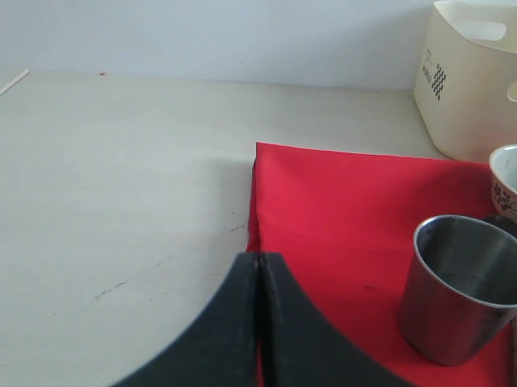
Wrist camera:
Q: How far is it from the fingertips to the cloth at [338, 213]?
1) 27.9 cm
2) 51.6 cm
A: 1)
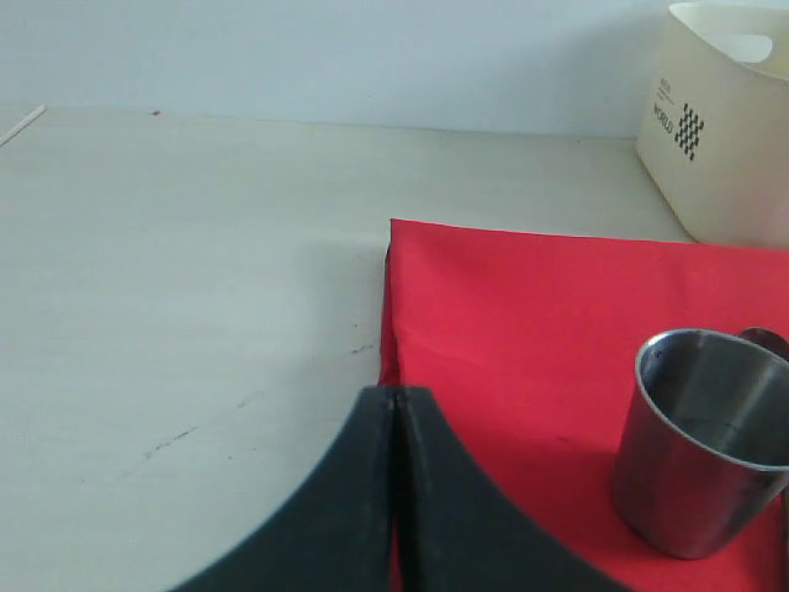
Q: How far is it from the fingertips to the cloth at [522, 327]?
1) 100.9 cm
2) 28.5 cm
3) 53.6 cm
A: 2)
